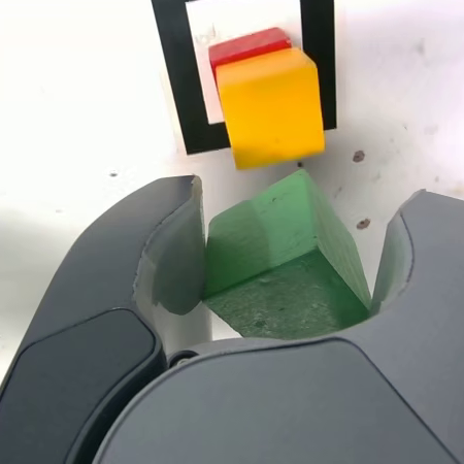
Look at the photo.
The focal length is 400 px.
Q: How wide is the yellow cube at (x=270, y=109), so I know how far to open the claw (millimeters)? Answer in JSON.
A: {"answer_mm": 39}
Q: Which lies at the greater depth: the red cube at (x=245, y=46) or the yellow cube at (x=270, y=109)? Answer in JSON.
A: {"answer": "red cube"}
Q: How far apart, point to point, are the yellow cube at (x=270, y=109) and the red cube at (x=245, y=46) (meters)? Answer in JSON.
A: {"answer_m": 0.055}
